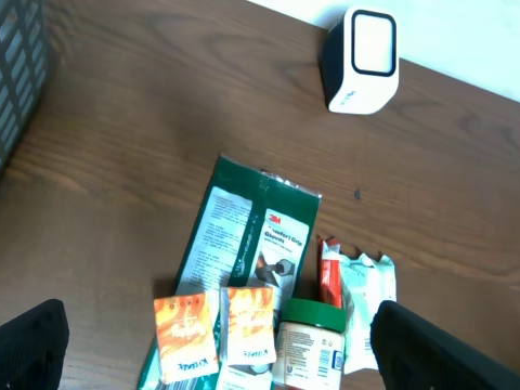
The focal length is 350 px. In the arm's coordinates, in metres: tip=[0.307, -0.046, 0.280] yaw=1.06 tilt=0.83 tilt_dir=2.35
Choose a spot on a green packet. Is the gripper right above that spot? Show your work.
Green packet: at (249, 239)
Spot straight below the gripper: (133, 318)
Offset right in the image ≈ 0.124 m
Offset up in the image ≈ 0.088 m
Image right, in the arm's axes = (cos(yaw), sin(yaw)) = (cos(1.06), sin(1.06)) = (0.489, 0.872)
Image up, in the arm's axes = (-sin(yaw), cos(yaw)) = (-0.872, 0.489)
Move = offset right · image right + offset up · image up = 0.124 · (0.489, 0.872) + 0.088 · (-0.872, 0.489) = (-0.016, 0.151) m
Goal = tip + move = (0.307, -0.046) + (-0.016, 0.151) = (0.291, 0.105) m
Distance to move = √((-0.016)² + 0.151²) = 0.152 m
Lined up (within 0.02 m)? 0.152 ≥ 0.02, so no
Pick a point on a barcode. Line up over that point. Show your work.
Barcode: at (324, 362)
Spot straight below the gripper: (133, 318)
Offset right in the image ≈ 0.174 m
Offset up in the image ≈ -0.038 m
Image right, in the arm's axes = (cos(yaw), sin(yaw)) = (cos(1.06), sin(1.06)) = (0.489, 0.872)
Image up, in the arm's axes = (-sin(yaw), cos(yaw)) = (-0.872, 0.489)
Move = offset right · image right + offset up · image up = 0.174 · (0.489, 0.872) + (-0.038) · (-0.872, 0.489) = (0.118, 0.133) m
Goal = tip + move = (0.307, -0.046) + (0.118, 0.133) = (0.425, 0.087) m
Distance to move = √(0.118² + 0.133²) = 0.178 m
Lined up to begin with (within 0.02 m)? 0.178 ≥ 0.02, so no
